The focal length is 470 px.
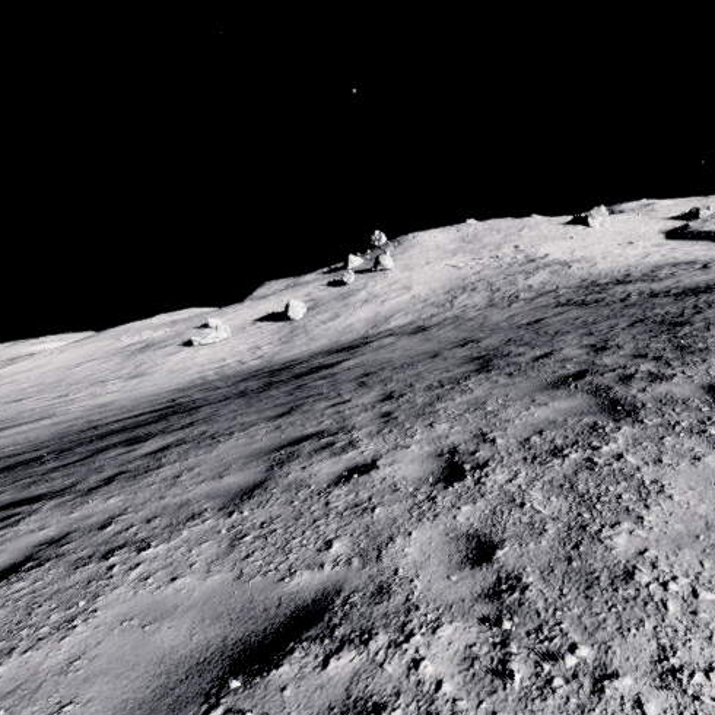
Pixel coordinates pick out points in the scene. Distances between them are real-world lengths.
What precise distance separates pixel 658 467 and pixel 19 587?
5.22 meters

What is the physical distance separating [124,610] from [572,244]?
219ft

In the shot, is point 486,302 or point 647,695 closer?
point 647,695

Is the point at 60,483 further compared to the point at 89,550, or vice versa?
the point at 60,483

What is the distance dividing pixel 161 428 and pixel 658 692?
11071 mm

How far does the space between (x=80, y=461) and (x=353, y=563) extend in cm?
773

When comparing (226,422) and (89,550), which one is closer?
(89,550)

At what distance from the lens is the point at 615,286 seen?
25062 mm

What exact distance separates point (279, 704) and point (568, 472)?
2.85 metres

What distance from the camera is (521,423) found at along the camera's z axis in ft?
17.7

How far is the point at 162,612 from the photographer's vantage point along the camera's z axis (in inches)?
121

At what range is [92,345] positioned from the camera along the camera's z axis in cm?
5356

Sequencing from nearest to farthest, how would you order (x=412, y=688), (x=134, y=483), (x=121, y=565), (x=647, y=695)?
(x=647, y=695)
(x=412, y=688)
(x=121, y=565)
(x=134, y=483)

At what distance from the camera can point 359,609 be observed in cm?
273

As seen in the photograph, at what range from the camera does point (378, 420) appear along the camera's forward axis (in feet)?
22.5

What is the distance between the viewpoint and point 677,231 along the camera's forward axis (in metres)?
61.8

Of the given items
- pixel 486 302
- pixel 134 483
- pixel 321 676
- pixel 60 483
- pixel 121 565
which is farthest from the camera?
pixel 486 302

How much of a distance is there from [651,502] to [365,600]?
207 centimetres

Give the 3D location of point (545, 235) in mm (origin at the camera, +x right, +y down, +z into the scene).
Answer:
(27415, -17863, 68336)

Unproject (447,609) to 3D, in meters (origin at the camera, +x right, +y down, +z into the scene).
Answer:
(0.49, 1.38, 2.59)

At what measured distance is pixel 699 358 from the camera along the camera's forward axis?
6527mm

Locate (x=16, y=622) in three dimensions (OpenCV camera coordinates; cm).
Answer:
(-239, 185, 328)

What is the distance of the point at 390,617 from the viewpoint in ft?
8.55
